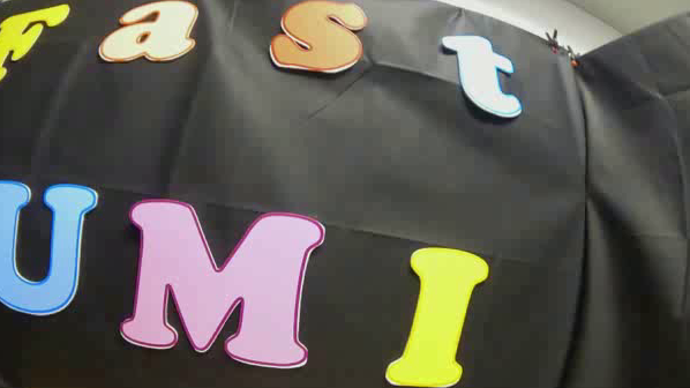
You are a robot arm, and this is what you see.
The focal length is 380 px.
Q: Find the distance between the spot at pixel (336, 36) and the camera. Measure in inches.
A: roughly 31.5 inches
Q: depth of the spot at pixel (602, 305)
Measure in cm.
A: roughly 68.6 centimeters
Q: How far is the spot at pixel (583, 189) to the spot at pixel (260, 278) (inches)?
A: roughly 32.4 inches
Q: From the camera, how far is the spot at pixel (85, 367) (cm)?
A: roughly 53.4 centimeters
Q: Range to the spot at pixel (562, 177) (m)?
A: roughly 0.814 meters
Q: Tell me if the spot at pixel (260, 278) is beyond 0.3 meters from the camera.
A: yep
